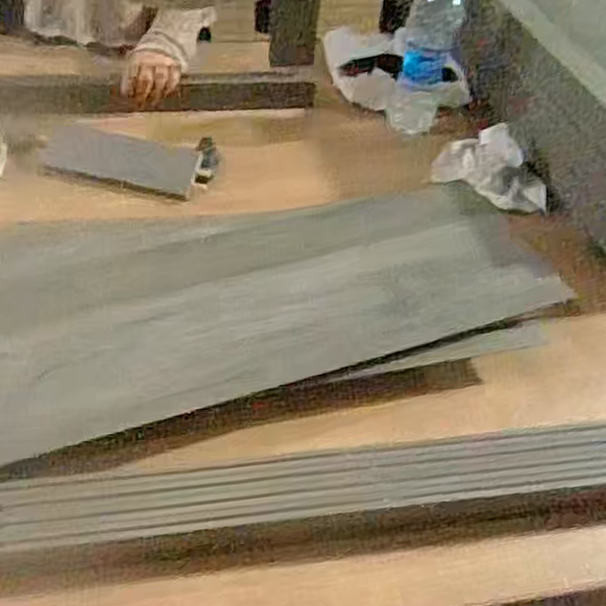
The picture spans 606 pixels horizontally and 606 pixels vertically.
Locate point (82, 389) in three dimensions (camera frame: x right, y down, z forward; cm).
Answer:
(-19.6, 7.7, 60.5)

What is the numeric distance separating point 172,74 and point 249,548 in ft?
2.230

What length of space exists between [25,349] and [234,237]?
26.1 cm

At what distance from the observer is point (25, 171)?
91.4cm

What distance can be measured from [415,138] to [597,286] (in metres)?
0.331

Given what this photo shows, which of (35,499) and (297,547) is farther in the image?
(297,547)

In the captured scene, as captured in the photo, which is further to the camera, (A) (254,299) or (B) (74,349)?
(A) (254,299)

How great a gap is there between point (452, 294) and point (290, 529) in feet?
0.922

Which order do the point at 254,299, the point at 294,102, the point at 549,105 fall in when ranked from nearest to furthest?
the point at 254,299 < the point at 549,105 < the point at 294,102

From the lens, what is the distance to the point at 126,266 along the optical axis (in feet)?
2.408

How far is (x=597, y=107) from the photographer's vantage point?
0.855 meters

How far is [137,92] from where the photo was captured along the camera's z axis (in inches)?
38.97

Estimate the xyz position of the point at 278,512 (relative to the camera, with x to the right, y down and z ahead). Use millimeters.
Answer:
(-22, 187, 614)

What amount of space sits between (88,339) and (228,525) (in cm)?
21.8

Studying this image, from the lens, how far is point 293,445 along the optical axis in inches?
24.39

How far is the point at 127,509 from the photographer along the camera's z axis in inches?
22.70

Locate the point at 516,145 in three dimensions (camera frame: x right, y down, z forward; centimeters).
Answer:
(27.9, -20.7, 93.8)

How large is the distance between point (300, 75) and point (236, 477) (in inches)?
26.04

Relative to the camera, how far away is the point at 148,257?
0.746 m

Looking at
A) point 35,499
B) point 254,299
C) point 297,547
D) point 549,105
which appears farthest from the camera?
point 549,105

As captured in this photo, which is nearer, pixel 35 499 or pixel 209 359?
pixel 35 499

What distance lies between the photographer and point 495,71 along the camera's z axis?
3.136 feet

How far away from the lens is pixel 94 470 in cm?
56.8
